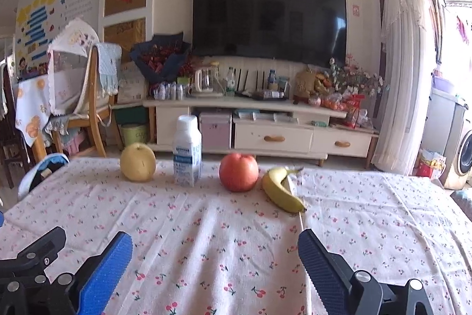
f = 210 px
Which side of the squashed white plastic bottle @ (187,142) is the inner side, facing the yellow banana, in the image, right or left?
A) left
B) right
B
Knock the yellow banana into the squashed white plastic bottle @ (187,142): which way does the squashed white plastic bottle @ (187,142) go on camera, left or right?
A) left
B) right
A
